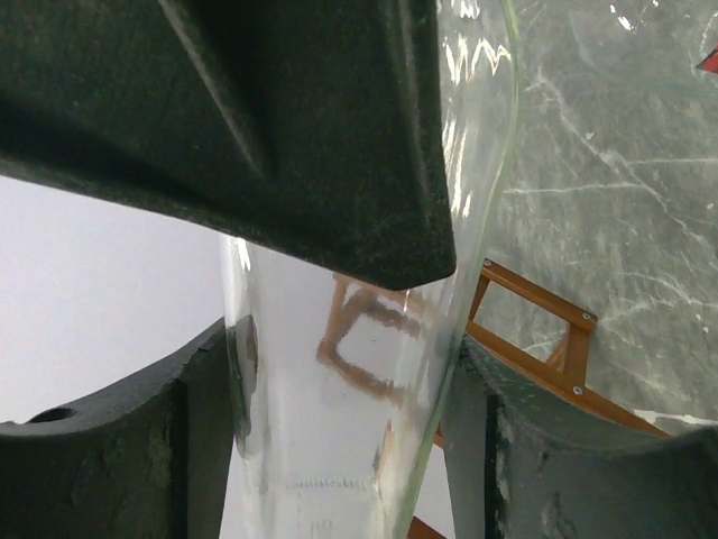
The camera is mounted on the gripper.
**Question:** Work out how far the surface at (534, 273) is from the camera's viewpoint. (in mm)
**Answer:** around 536 mm

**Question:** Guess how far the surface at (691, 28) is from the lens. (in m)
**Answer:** around 0.250 m

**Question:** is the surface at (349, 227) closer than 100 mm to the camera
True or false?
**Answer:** true

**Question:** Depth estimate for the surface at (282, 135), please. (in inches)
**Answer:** around 2.5 in

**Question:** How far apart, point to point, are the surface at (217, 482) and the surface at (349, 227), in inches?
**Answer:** around 3.1 in

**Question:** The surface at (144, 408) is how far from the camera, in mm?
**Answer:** around 79 mm

